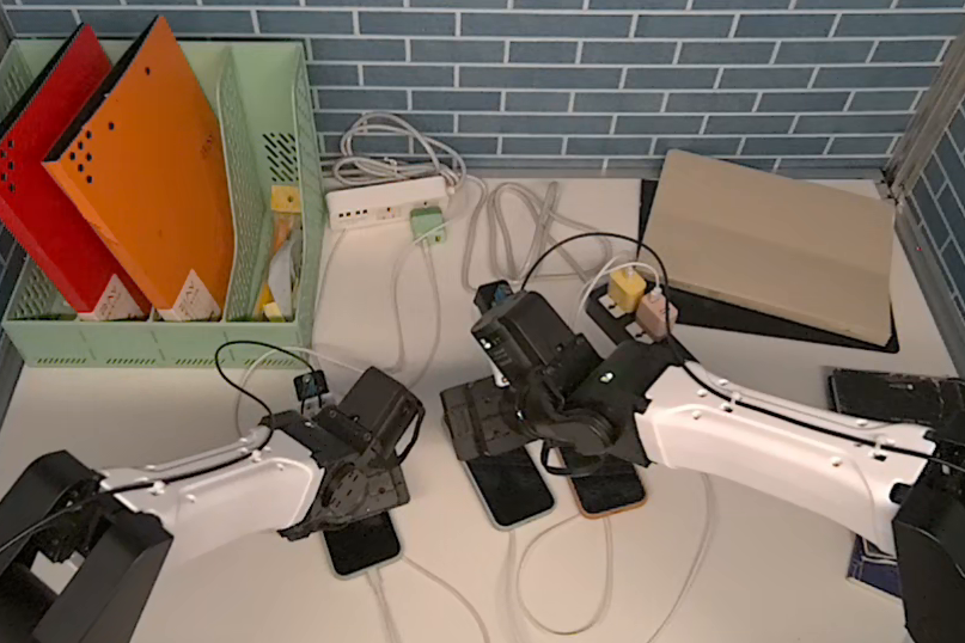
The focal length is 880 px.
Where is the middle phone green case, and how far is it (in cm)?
(508, 496), 90.4 cm
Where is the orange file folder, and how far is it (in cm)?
(144, 164), 84.7 cm
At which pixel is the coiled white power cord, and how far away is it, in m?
(539, 233), 1.143 m
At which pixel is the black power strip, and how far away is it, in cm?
(623, 324), 104.4 cm
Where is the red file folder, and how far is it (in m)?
(11, 176), 0.844 m
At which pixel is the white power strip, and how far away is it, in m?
(389, 209), 1.157 m
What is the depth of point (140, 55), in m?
0.91
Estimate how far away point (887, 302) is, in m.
1.09
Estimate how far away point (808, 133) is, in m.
1.23
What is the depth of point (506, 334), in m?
0.69
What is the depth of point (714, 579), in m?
0.89
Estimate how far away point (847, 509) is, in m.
0.51
